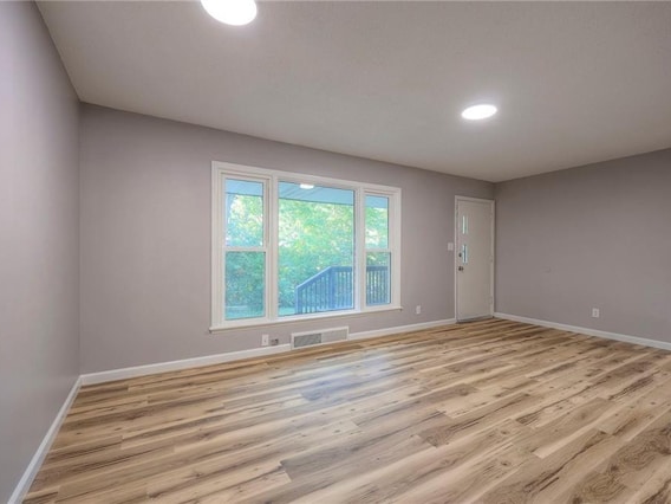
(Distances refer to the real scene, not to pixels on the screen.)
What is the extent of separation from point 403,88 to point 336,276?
2361mm

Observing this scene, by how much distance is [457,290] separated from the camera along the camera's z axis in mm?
5122

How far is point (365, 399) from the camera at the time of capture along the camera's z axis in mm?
2446

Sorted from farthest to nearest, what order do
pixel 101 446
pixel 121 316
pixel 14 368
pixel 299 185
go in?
pixel 299 185 > pixel 121 316 > pixel 101 446 > pixel 14 368

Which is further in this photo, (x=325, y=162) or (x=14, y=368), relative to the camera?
(x=325, y=162)

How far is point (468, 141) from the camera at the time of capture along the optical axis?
355cm

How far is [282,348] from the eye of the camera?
3.55 meters

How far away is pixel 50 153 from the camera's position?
1.87 metres

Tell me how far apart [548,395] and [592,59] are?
2.37m

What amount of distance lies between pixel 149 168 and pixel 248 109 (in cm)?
106

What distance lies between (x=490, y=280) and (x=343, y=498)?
4916 mm

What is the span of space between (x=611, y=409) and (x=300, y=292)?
2.88 metres

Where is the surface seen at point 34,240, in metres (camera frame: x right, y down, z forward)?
(-1.55, -0.06, 1.63)

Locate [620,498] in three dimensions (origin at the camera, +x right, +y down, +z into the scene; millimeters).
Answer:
(1311, 1134, 1493)

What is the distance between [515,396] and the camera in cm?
250

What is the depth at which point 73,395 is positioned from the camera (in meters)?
2.39

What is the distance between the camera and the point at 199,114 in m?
2.84

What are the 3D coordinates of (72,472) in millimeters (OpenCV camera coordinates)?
(-1333, 1115, 1608)

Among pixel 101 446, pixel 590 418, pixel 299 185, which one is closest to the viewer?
pixel 101 446

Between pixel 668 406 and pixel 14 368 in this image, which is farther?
pixel 668 406

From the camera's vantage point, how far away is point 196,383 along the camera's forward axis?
2695mm

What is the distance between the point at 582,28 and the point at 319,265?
119 inches

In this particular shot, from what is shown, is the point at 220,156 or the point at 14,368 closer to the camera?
the point at 14,368
